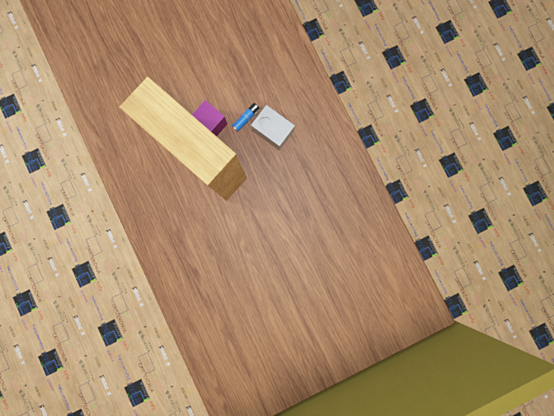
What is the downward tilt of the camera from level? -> about 85°
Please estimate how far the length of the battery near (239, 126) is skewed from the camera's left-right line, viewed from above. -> about 47°
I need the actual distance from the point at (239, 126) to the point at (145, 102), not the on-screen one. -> about 24.3 cm
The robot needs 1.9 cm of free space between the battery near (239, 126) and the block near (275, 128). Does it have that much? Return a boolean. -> false
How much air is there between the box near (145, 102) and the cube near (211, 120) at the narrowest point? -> about 0.7 cm
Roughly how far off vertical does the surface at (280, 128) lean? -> about 90°
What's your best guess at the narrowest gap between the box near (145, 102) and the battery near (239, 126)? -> about 5.7 cm
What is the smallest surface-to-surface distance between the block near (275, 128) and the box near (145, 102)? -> about 8.0 cm
